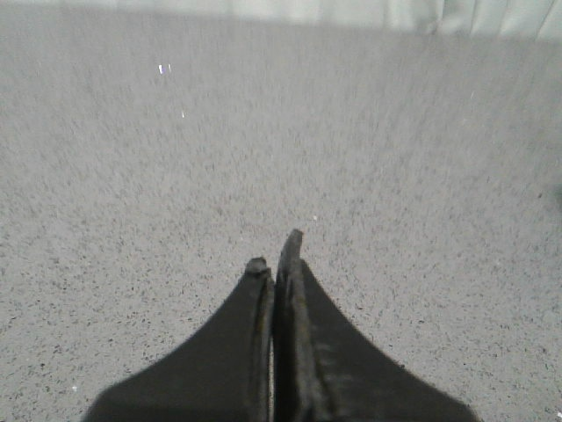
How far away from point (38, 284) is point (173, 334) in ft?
0.373

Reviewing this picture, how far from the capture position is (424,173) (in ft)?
1.513

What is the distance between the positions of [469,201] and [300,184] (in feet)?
0.556

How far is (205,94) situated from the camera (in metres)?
0.545

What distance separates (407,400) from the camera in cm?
6.1

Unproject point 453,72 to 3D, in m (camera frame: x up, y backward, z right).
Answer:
(0.175, -0.638, 0.253)

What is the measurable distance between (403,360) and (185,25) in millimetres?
583

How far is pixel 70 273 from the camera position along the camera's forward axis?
0.338 m

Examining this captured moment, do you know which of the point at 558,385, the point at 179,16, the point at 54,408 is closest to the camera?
the point at 54,408

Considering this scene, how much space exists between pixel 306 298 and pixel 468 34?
769 millimetres

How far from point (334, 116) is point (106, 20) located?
0.403 m

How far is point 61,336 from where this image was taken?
30.0 cm

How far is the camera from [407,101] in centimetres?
56.9

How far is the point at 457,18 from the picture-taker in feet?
2.393

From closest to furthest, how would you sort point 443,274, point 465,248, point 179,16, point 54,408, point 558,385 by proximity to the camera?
point 54,408 < point 558,385 < point 443,274 < point 465,248 < point 179,16

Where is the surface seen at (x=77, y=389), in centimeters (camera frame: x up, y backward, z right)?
(-12.5, -27.5, -12.9)

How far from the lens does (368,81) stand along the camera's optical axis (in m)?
0.602

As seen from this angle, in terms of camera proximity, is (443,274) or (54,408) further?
(443,274)

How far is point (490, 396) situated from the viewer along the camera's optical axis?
0.957 ft

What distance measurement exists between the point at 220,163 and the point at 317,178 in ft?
0.334

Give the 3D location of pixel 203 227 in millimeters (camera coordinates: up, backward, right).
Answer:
(-32, -383, -70)

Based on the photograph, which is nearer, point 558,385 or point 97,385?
point 97,385

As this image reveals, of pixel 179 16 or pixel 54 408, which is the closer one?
pixel 54 408
